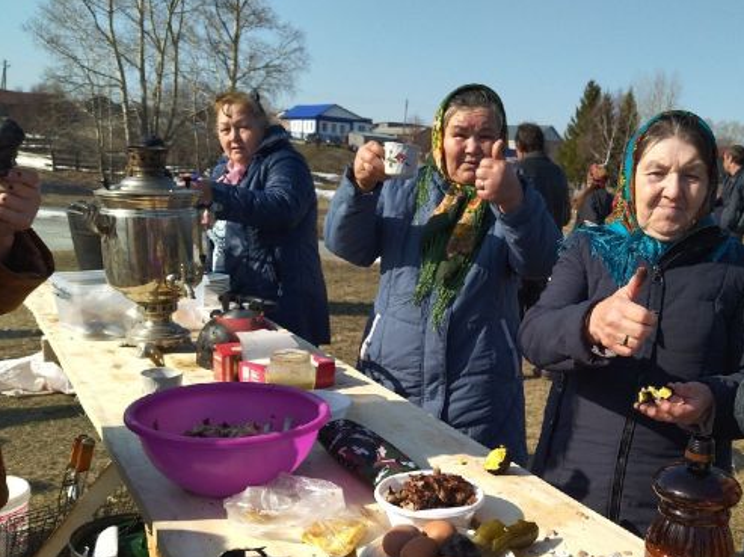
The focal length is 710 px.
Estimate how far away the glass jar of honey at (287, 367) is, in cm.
243.2
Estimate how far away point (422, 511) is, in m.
1.582
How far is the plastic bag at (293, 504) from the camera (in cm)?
163.5
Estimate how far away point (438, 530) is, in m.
1.491
